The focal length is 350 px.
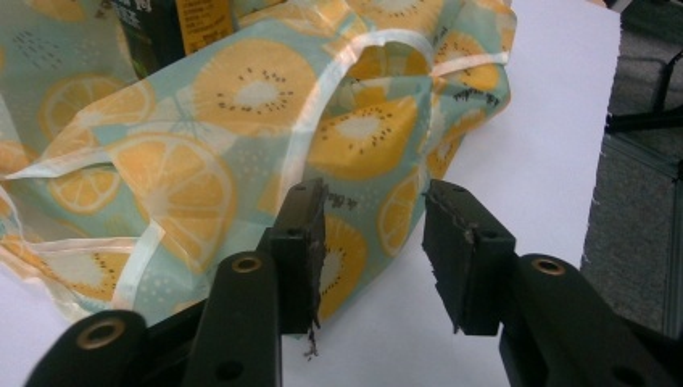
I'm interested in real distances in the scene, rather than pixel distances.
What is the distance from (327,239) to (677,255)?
1218 mm

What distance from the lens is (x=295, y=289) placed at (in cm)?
7.7

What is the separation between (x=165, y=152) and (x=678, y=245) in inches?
51.20

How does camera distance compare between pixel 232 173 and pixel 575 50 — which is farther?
pixel 575 50

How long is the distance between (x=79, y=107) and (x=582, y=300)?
0.215 m

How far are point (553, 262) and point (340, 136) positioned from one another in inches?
3.32

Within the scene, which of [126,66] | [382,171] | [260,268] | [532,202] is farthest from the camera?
[532,202]

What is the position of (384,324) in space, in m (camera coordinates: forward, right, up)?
(0.164, 0.020, -0.062)

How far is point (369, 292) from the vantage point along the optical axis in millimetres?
170

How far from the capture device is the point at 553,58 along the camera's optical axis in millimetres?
279

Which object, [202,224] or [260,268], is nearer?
[260,268]

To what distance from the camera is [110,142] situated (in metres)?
0.112

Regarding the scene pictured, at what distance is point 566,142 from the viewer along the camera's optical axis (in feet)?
0.778

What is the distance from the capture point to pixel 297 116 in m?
0.128

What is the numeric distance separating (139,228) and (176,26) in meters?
0.082

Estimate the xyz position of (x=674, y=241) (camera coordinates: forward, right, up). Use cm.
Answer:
(95.8, 91.7, -13.2)

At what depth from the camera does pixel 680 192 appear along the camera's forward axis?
1.043 metres

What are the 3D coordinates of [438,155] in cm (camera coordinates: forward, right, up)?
(17.3, 4.8, 1.8)

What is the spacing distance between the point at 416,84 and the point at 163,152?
3.91 inches

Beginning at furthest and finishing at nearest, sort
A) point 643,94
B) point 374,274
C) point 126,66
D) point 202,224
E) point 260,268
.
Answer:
point 643,94 → point 126,66 → point 374,274 → point 202,224 → point 260,268

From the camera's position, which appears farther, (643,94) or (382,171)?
(643,94)

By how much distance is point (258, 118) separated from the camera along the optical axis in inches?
4.94

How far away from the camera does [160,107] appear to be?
13.3cm
